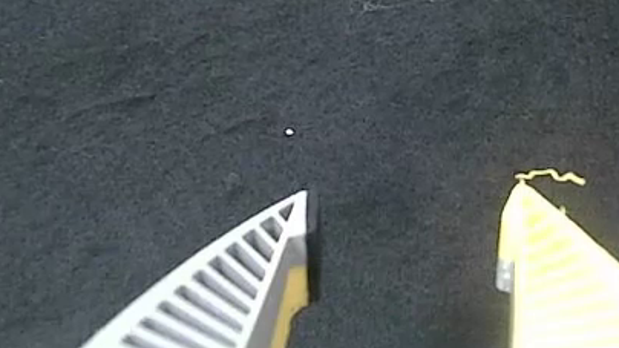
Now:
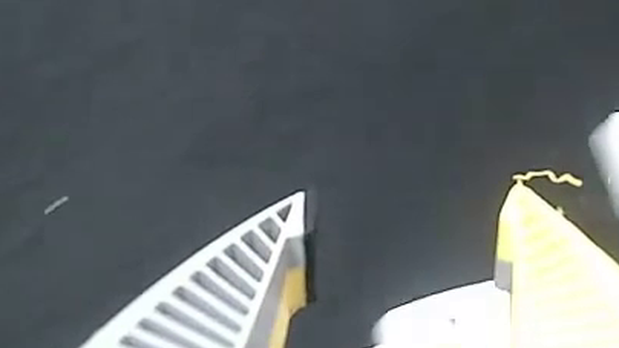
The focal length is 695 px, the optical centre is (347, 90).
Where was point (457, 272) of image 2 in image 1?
out of view
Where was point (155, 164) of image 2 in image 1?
[378, 92]
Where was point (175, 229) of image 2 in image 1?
[401, 163]
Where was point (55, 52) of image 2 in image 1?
out of view
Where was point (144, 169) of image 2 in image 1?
[367, 97]
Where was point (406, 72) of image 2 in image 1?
out of view
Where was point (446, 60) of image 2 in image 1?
out of view
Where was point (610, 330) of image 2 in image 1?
on the gripper
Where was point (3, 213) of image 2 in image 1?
[229, 138]
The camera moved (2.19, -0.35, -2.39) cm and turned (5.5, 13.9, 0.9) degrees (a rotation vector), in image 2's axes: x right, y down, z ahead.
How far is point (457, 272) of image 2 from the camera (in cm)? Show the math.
Same point in image 1: out of view, so can't triangulate
Depth ≈ 23.2 cm
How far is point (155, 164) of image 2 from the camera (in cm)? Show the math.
Same point in image 1: (378, 92)
Lens distortion: small
Without the rotation = (378, 92) rotated by (-5.5, -13.9, -0.9) degrees = (208, 161)
Parallax in x = 208 − 155 = 53 px
Pixels from centre = 208 − 347 = -139 px
Depth = (focal length × move right − pixels from centre × move ahead) ÷ parallax = (695 × 2.19 − (-139) × (-2.39)) ÷ 53 = (1522.05 − 332.21) ÷ 53 = 1189.84 ÷ 53 = 22.4 cm
